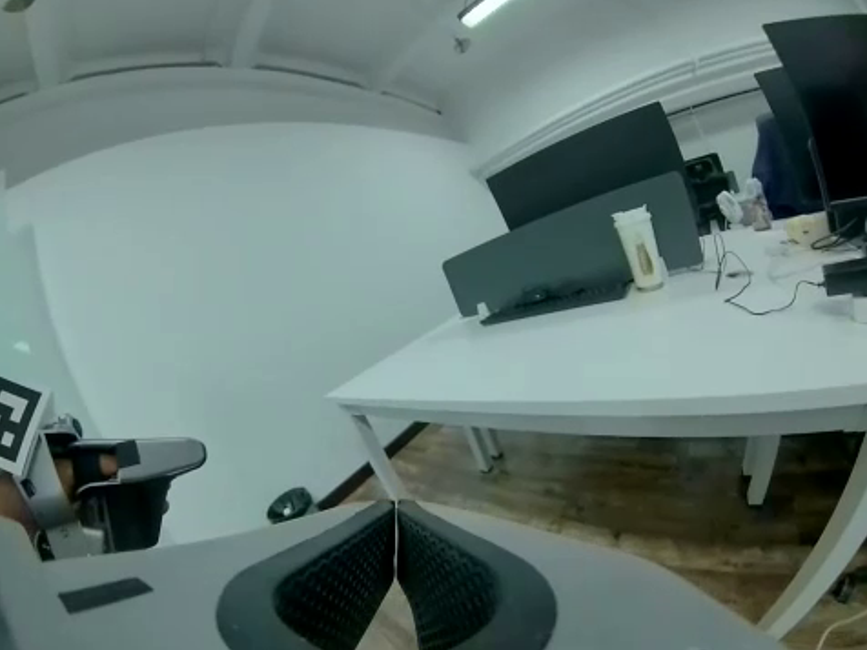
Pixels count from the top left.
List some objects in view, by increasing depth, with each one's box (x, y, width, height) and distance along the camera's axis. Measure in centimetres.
- white plastic bottle: [612, 206, 53, 85], 47.7 cm
- grey desk divider panel: [443, 171, 260, 146], 66.4 cm
- black keyboard: [481, 282, 147, 44], 79.1 cm
- black computer monitor: [488, 102, 197, 127], 82.8 cm

